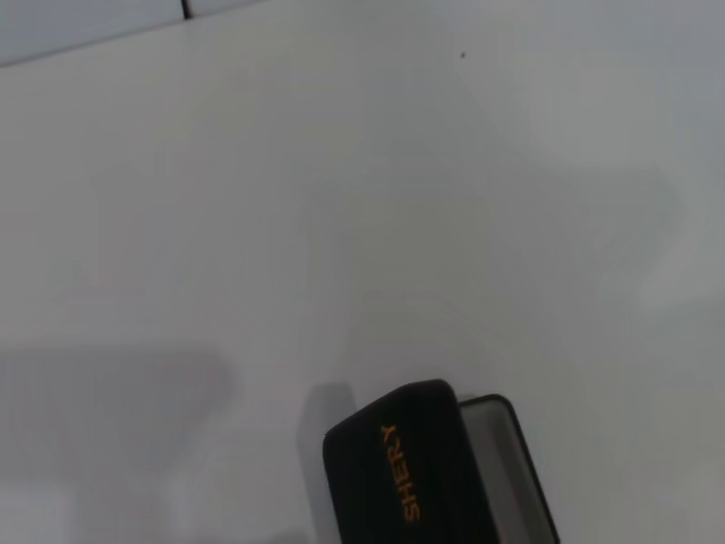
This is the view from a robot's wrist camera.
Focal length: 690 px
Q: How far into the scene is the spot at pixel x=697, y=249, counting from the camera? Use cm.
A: 40.4
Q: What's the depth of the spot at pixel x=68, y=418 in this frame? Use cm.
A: 35.8
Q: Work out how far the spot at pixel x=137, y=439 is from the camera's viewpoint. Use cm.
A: 35.5
